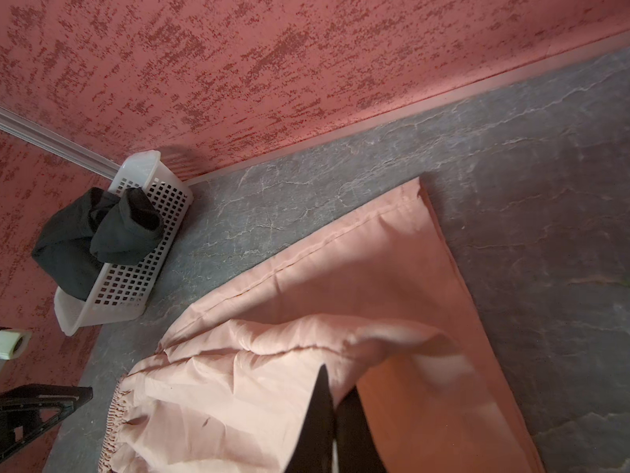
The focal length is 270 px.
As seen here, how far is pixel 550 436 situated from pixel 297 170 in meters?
0.382

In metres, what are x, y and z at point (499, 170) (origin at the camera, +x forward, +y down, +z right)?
(0.233, -0.057, 0.170)

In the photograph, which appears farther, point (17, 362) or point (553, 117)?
point (17, 362)

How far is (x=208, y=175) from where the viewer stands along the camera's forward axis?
26.00 inches

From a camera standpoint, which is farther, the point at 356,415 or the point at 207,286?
the point at 207,286

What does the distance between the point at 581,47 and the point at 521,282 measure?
0.698 ft

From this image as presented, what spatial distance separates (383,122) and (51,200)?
80.0cm

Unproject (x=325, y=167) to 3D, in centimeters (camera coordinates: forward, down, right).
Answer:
(38.4, -9.5, 1.6)

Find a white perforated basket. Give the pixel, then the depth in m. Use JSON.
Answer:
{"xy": [136, 283], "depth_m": 0.548}

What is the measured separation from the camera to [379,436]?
137 mm

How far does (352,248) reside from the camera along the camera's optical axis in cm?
29.1

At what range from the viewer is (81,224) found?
2.039ft

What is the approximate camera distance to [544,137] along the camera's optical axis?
219 mm

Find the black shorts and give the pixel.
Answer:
(91, 233)

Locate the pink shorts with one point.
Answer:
(325,278)

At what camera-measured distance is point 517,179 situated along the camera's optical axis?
222 millimetres

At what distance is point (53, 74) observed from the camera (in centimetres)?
44.8

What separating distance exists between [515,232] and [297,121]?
0.339 meters

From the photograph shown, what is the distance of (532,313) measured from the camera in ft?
0.614

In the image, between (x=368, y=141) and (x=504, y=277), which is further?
(x=368, y=141)
